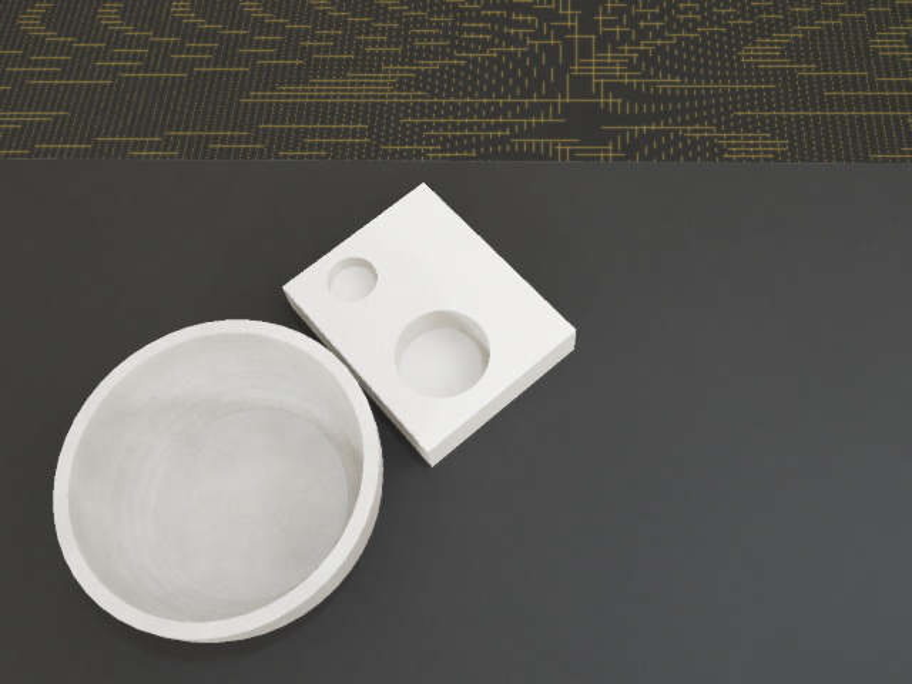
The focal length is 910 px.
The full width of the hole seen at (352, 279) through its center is 0.8in.
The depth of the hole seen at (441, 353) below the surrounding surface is 0.6in.
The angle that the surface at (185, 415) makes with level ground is 59°.
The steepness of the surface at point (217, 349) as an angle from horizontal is 85°.
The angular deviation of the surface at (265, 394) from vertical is 32°.
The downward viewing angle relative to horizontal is 65°.
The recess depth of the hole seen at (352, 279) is 0.3in.
